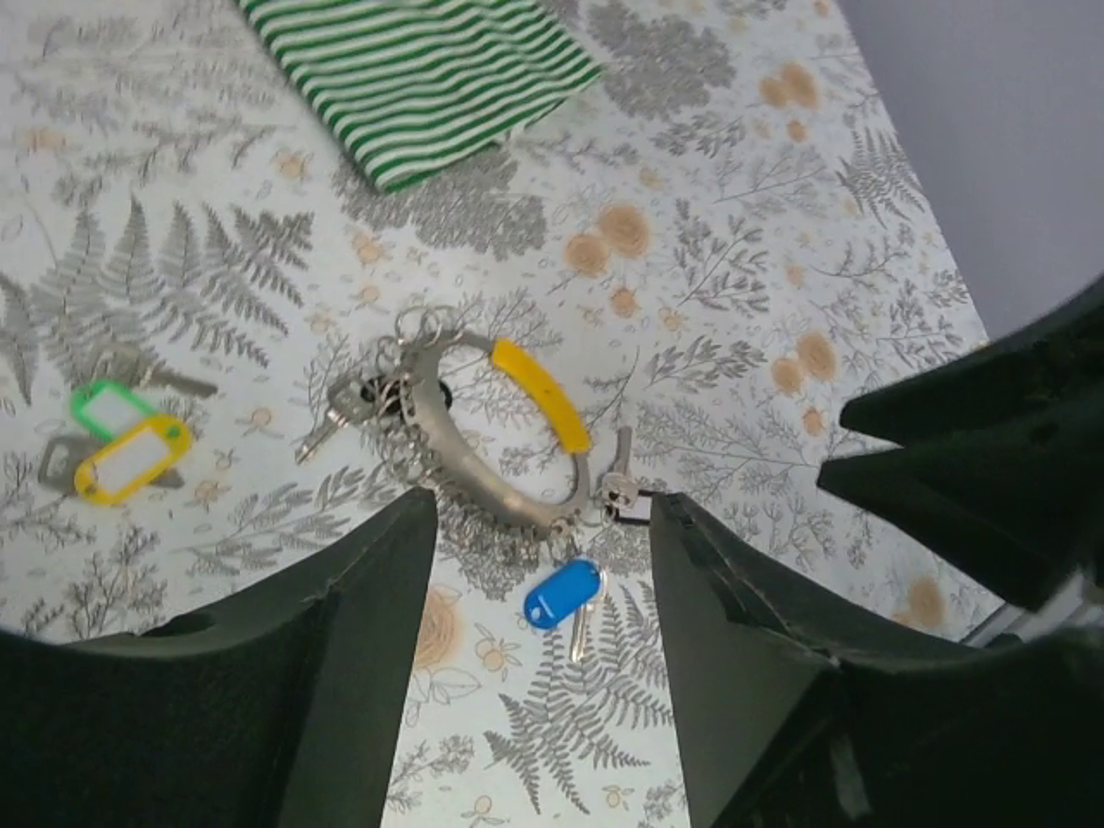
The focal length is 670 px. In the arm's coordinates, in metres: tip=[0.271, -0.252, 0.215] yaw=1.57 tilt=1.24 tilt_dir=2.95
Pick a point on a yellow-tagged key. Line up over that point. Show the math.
Yellow-tagged key: pixel (159, 440)
Going straight down, the gripper lands at: (345, 579)
Offset right in the image ≈ -0.087 m
Offset up in the image ≈ 0.055 m
Image right, in the arm's axes = (cos(yaw), sin(yaw)) = (cos(1.57), sin(1.57)) = (0.001, 1.000)
Image up, in the arm's axes = (-sin(yaw), cos(yaw)) = (-1.000, 0.001)
Move = offset right * image right + offset up * image up = -0.087 * (0.001, 1.000) + 0.055 * (-1.000, 0.001) = (-0.055, -0.087) m
Target = tip + move = (0.271, -0.252) + (-0.055, -0.087) = (0.216, -0.339) m
Distance to move = sqrt((-0.055)^2 + (-0.087)^2) = 0.103 m
Already lined up (within 0.02 m)? 0.103 >= 0.02, so no
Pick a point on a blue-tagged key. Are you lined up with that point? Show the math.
Blue-tagged key: pixel (573, 585)
Going straight down, the gripper lands at: (345, 579)
Offset right in the image ≈ 0.120 m
Offset up in the image ≈ 0.001 m
Image right, in the arm's axes = (cos(yaw), sin(yaw)) = (cos(1.57), sin(1.57)) = (0.001, 1.000)
Image up, in the arm's axes = (-sin(yaw), cos(yaw)) = (-1.000, 0.001)
Move = offset right * image right + offset up * image up = 0.120 * (0.001, 1.000) + 0.001 * (-1.000, 0.001) = (-0.001, 0.120) m
Target = tip + move = (0.271, -0.252) + (-0.001, 0.120) = (0.270, -0.132) m
Distance to move = sqrt((-0.001)^2 + 0.120^2) = 0.120 m
Lined up (within 0.02 m)? 0.120 >= 0.02, so no
